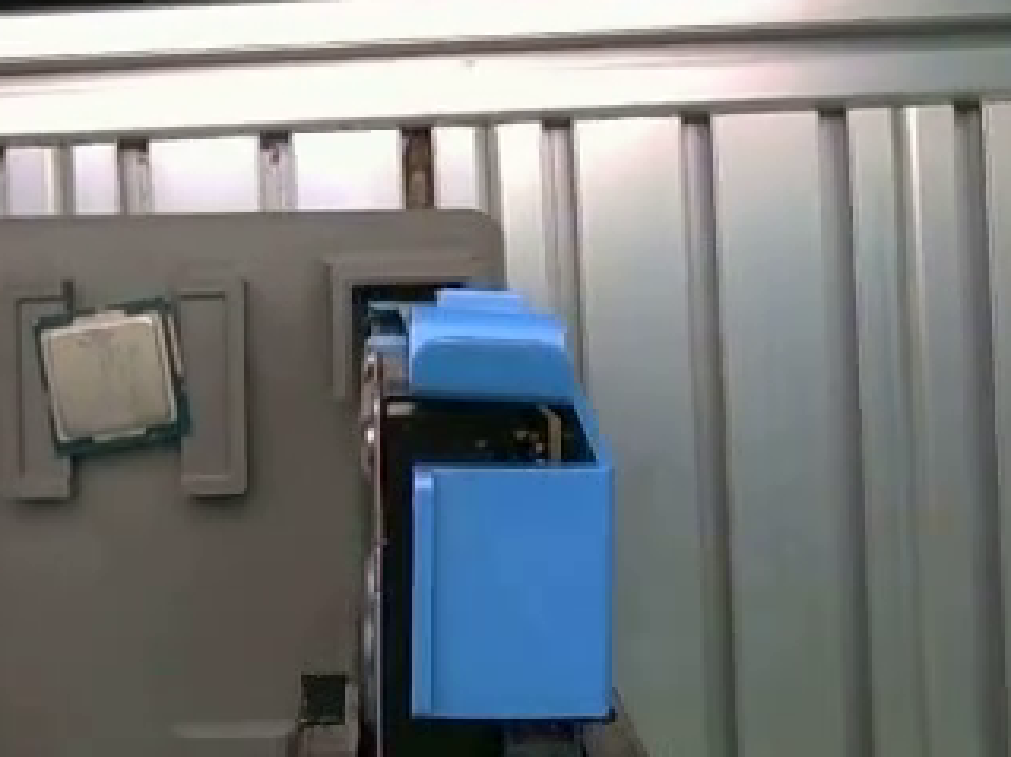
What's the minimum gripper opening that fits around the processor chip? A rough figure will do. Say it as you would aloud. Four centimetres.
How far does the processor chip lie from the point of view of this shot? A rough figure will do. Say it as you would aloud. Thirty-three centimetres.
